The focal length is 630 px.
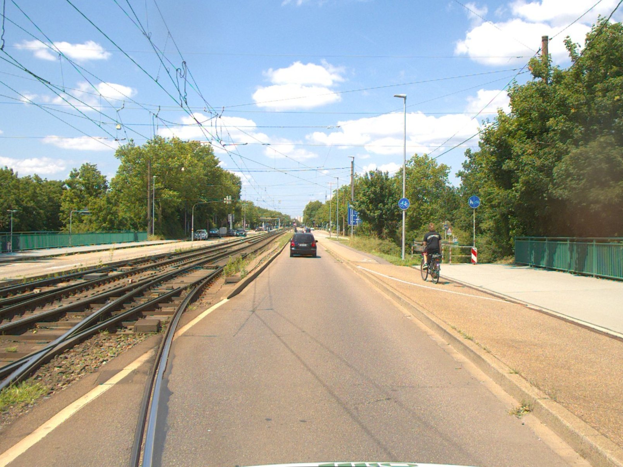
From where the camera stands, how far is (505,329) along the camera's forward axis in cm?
954

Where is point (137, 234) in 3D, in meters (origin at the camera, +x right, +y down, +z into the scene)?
(-21.75, 0.13, 79.46)

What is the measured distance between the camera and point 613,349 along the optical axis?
8183 millimetres

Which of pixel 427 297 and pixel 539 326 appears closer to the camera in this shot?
pixel 539 326

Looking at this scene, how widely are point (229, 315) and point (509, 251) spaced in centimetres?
2606

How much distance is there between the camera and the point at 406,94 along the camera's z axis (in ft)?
110

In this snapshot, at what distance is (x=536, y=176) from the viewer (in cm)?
2442

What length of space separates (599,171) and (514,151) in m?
3.52

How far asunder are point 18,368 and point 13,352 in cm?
147

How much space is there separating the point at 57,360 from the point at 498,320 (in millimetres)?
6839

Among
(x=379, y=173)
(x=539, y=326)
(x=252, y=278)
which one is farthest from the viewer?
(x=379, y=173)

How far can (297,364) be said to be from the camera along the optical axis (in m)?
7.13

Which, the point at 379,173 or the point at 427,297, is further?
the point at 379,173

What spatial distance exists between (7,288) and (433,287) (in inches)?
441

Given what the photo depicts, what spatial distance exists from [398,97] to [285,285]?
58.7ft

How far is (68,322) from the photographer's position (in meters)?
11.0

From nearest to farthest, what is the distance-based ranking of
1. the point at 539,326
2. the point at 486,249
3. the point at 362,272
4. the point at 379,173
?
the point at 539,326, the point at 362,272, the point at 486,249, the point at 379,173

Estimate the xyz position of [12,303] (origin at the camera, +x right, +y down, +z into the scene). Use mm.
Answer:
(-6559, 1467, 14069)

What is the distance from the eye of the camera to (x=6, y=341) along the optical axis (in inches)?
375

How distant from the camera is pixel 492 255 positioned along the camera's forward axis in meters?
35.9

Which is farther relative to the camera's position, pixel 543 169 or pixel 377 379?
pixel 543 169

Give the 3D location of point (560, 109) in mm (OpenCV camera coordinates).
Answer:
(9351, -4447, 23305)

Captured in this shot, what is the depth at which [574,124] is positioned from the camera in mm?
22862
